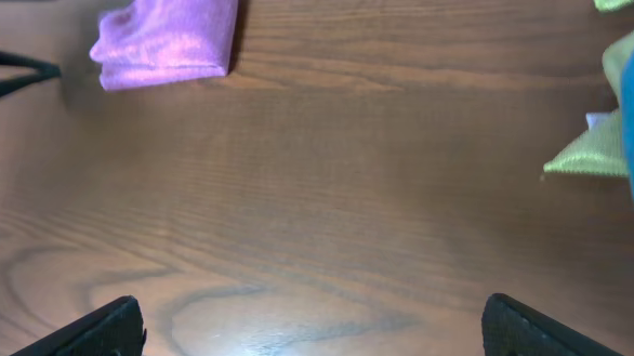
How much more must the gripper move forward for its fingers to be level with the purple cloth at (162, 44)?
30 cm.
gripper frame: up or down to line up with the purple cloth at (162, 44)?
Up.
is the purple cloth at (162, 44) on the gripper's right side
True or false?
False.
